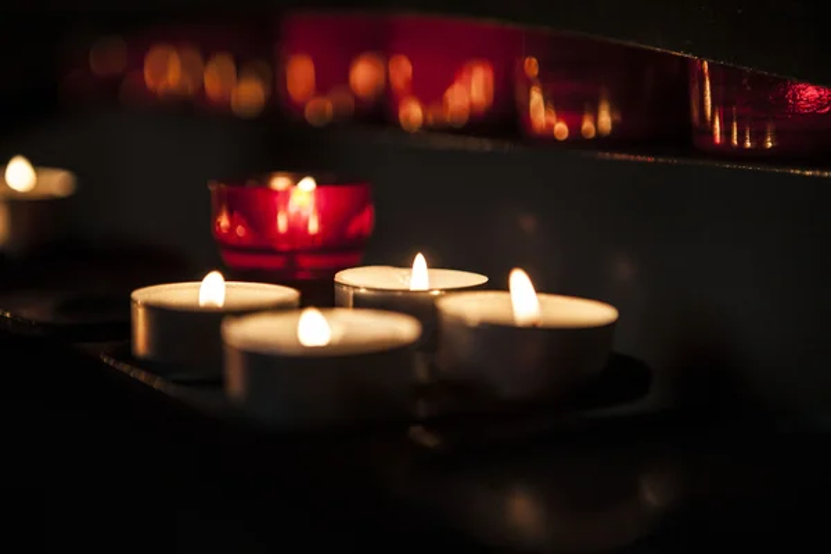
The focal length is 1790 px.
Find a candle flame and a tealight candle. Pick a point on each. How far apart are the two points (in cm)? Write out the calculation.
Candle flame: pixel (524, 299), depth: about 39.3 cm
Tealight candle: pixel (320, 364), depth: about 35.6 cm
Gap across the image: about 4.5 cm
Depth gap = 39.3 - 35.6 = 3.7 cm
Distance = sqrt(gap across the image^2 + depth gap^2) = sqrt(4.5^2 + 3.7^2) = 5.8 cm
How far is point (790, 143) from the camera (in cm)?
41.5
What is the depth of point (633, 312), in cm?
44.7
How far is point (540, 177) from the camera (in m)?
0.479
